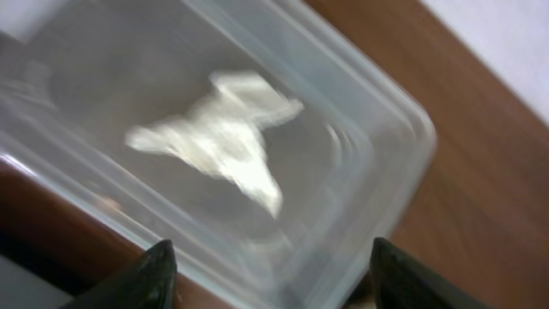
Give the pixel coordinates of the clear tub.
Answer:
(369, 179)

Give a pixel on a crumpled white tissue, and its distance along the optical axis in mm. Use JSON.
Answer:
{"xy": [225, 136], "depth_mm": 259}

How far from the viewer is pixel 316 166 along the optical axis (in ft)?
0.98

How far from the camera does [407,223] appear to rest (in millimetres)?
322

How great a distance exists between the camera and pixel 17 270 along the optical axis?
24.3 centimetres

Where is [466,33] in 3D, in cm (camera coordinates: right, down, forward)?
(23.0, -14.7, 33.3)

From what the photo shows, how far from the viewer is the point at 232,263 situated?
10.96 inches

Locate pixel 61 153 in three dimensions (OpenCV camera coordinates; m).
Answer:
(-0.198, -0.002, 0.255)

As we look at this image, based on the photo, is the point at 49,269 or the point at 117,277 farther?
the point at 49,269

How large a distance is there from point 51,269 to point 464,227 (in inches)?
17.40

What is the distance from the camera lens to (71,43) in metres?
0.26

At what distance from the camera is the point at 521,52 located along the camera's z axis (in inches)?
12.18

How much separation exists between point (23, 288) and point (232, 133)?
0.23 m

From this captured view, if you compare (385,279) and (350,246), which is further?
(350,246)

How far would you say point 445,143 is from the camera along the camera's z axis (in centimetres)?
33.8

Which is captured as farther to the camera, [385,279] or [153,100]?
[153,100]

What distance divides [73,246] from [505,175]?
1.624ft

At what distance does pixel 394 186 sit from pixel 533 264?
222mm

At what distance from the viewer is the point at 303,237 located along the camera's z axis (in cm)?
29.2
